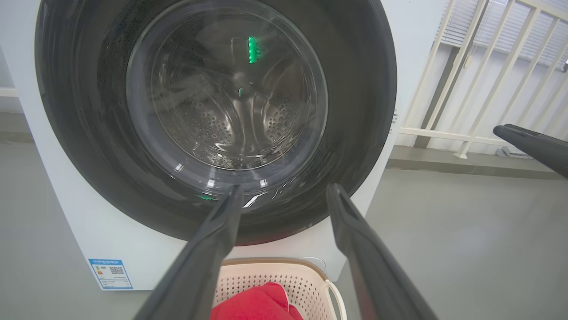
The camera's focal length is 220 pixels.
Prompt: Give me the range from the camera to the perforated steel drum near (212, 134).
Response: 39.3 cm

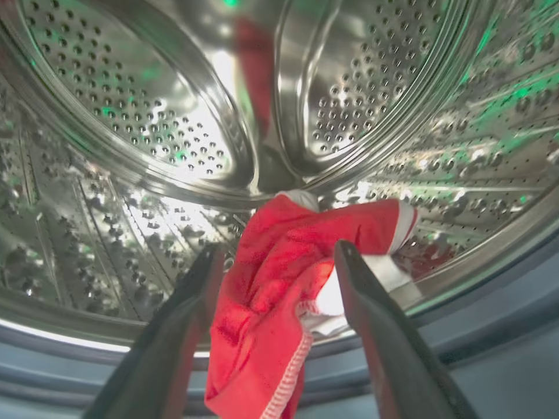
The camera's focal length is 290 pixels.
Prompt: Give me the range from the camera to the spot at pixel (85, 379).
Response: 16.8 cm

